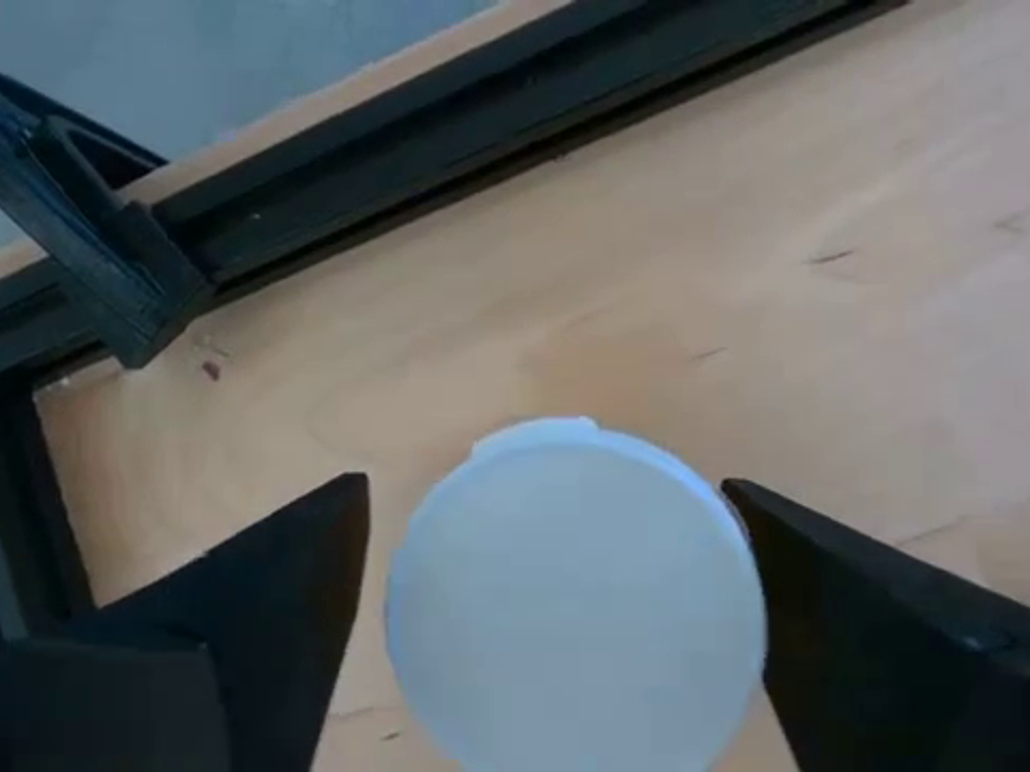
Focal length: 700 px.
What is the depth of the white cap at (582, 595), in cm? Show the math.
True span ≈ 4.3 cm
Edge pixels: (389, 595), (760, 595)
Span in pixels = 760 - 389 = 371 px
Depth = focal length · true span / span in pixels = 700 · 4.3 / 371 = 8.1 cm
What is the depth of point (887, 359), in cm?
13.4
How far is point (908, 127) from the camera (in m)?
0.134
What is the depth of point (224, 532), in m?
0.162
